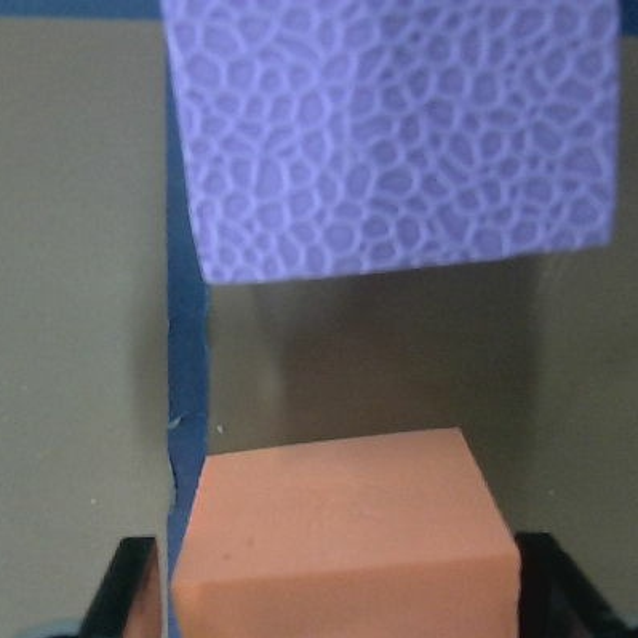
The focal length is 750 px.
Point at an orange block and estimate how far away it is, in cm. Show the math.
Location: (346, 587)
Edge pixels: (177, 609), (517, 597)
Apparent size = √((517 − 177)² + (609 − 597)²) = 340 px
True size ≈ 5.7 cm
Depth = focal length × true size / apparent size = 750 × 5.7 / 340 = 12.6 cm
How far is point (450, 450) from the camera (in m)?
0.167
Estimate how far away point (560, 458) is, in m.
0.180
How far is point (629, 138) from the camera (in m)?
0.157
